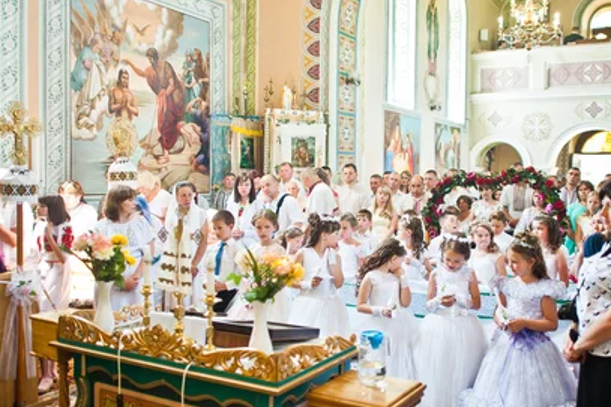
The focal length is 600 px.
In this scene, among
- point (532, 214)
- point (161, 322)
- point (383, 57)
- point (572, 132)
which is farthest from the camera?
point (572, 132)

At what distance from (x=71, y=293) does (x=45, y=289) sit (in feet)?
1.91

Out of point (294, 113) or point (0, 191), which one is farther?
point (294, 113)

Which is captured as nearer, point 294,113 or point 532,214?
point 532,214

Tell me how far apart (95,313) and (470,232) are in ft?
14.4

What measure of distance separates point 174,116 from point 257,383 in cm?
863

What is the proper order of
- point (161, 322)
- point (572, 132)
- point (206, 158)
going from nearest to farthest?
point (161, 322)
point (206, 158)
point (572, 132)

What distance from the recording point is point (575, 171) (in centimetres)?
1014

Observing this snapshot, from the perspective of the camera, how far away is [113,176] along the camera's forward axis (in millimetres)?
8903

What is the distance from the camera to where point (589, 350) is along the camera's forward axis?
2924 millimetres

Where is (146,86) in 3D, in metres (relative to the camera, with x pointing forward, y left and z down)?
(10.29, 2.67, -1.98)

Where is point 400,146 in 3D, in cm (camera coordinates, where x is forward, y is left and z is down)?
(1510, -241, -145)

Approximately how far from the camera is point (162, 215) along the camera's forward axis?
26.9 ft

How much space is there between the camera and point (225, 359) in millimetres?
2886

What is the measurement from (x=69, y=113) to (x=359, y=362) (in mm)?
7498

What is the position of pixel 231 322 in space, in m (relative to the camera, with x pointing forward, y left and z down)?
(3.53, 0.42, 0.69)

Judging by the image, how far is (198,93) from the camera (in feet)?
37.1

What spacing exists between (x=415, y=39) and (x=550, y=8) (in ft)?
29.5

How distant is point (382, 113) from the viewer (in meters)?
14.2

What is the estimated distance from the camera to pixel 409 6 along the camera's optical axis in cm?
1568

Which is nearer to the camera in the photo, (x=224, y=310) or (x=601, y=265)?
(x=601, y=265)

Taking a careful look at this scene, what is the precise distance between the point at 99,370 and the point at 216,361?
956 millimetres

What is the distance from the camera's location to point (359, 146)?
1311 cm
